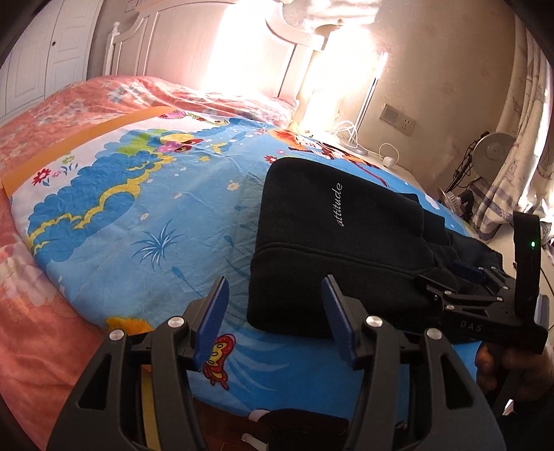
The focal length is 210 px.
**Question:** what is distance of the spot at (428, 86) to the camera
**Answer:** Approx. 0.624 m.

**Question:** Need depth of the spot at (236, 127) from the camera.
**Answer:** Approx. 0.530 m.

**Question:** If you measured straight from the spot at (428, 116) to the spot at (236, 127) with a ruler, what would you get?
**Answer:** Approx. 0.882 m.

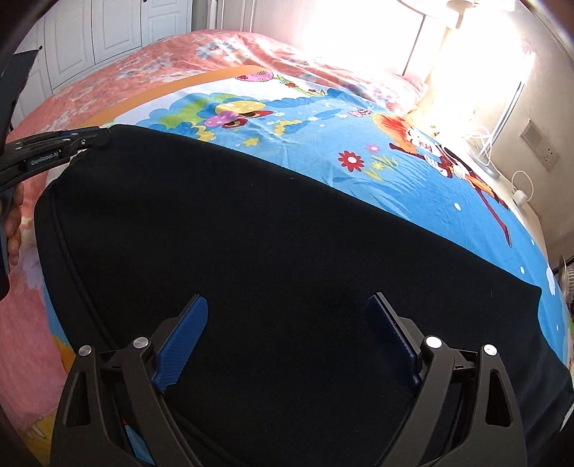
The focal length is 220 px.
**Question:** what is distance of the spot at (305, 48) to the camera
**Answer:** Approx. 0.673 m.

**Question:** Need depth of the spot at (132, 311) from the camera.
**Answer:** Approx. 0.108 m.

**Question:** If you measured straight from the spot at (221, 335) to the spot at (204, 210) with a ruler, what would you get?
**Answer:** Approx. 0.087 m.

